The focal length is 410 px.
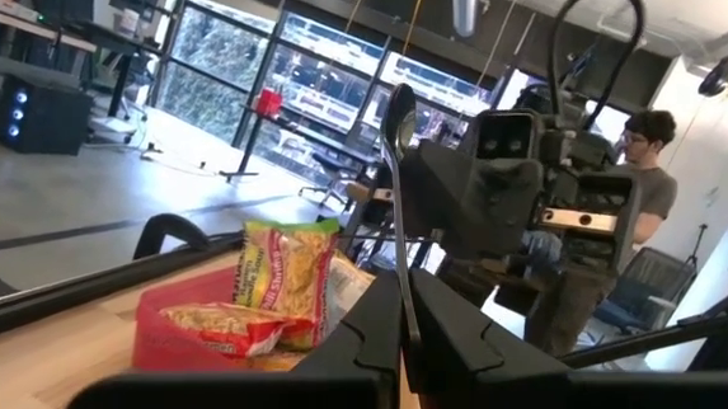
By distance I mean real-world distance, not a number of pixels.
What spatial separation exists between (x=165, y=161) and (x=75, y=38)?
1278mm

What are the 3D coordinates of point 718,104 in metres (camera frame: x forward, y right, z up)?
(3.562, 3.116, 0.877)

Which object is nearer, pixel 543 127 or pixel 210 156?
pixel 543 127

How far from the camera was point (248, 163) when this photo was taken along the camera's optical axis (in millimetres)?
4657

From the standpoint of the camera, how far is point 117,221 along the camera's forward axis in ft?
8.217

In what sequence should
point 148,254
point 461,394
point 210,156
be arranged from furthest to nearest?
point 210,156
point 148,254
point 461,394

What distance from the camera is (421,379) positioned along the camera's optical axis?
0.087 meters

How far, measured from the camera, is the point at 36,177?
2.636 metres

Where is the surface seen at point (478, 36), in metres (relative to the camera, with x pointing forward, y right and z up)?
(4.109, 1.137, 1.671)

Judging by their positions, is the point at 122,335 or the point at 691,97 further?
the point at 691,97

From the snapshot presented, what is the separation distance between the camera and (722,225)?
3530 millimetres

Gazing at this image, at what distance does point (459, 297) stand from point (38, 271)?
2233 mm

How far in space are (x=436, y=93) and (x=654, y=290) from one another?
2.678 meters

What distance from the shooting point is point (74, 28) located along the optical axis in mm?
3273

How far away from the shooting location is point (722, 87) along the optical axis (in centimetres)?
340.6

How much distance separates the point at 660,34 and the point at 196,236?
4328mm

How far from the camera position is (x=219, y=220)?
10.280ft

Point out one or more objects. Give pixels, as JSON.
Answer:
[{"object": "spoon", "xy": [399, 219]}]
